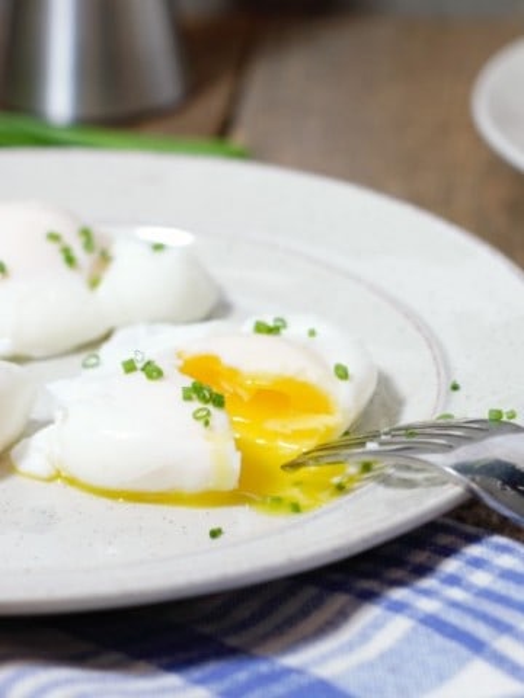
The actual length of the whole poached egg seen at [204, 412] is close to 9.2 cm.
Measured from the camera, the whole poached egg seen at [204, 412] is 51.9 cm away.
